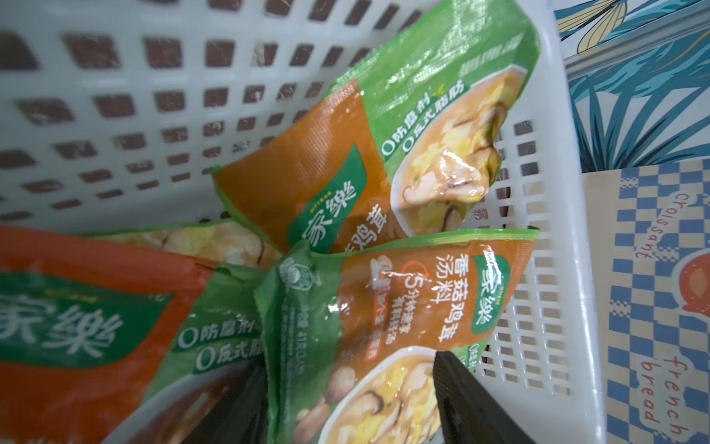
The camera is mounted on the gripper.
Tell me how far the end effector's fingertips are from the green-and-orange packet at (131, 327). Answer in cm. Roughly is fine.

7cm from the fingertips.

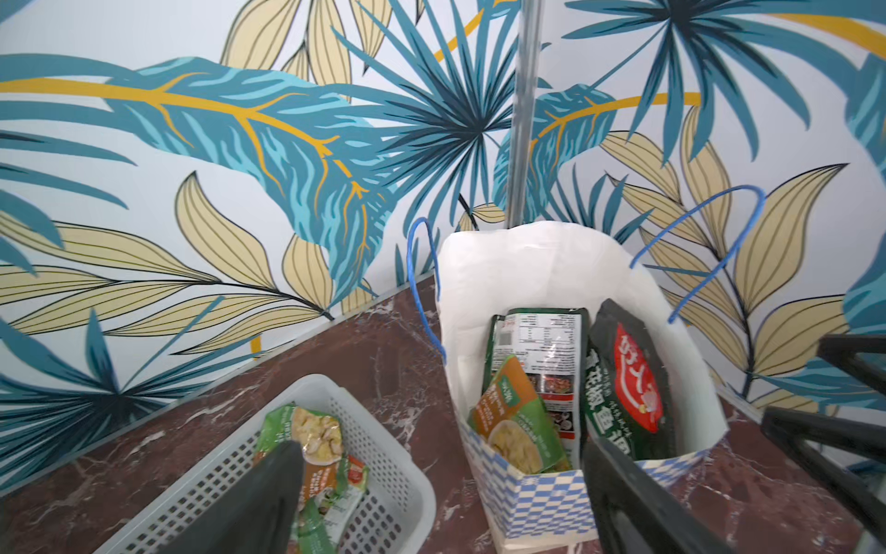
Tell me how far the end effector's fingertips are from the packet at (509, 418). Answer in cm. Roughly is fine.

35cm from the fingertips.

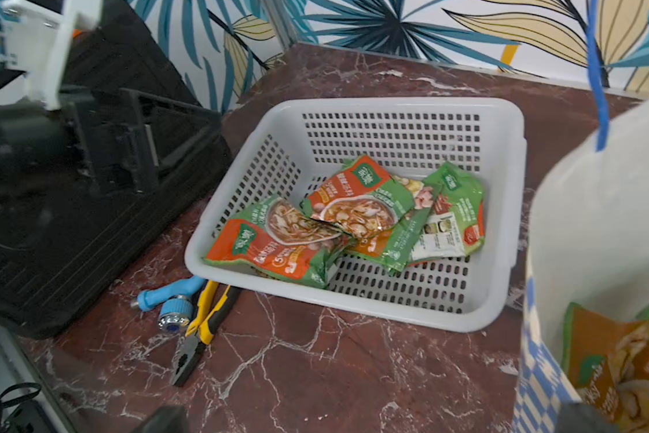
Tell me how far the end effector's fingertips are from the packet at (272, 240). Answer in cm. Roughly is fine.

38cm from the fingertips.

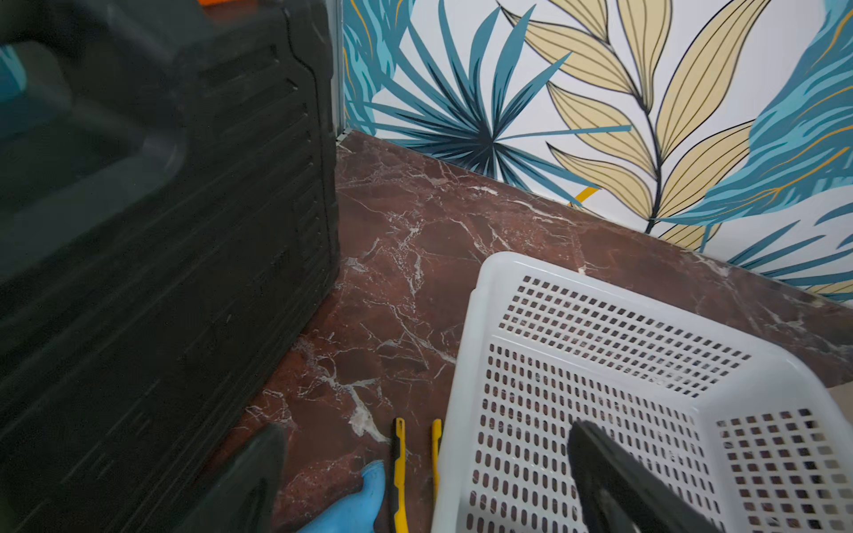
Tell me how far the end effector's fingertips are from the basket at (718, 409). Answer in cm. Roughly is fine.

43cm from the fingertips.

